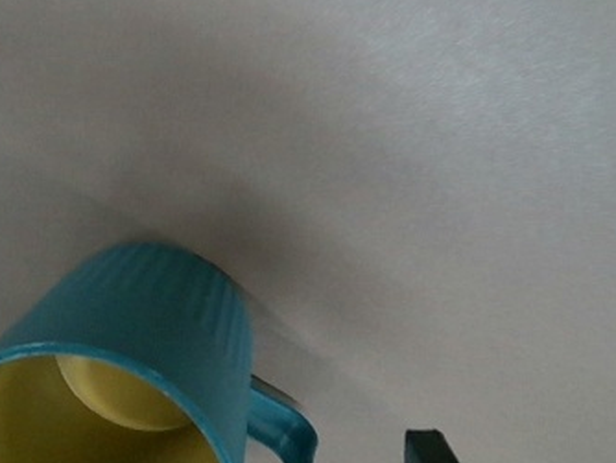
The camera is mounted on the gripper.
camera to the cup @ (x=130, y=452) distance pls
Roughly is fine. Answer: Around 243 millimeters.
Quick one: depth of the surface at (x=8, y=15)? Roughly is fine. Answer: Around 222 millimeters.
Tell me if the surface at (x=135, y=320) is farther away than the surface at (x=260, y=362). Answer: No.
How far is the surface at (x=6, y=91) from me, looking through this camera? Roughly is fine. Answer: Around 229 millimeters.
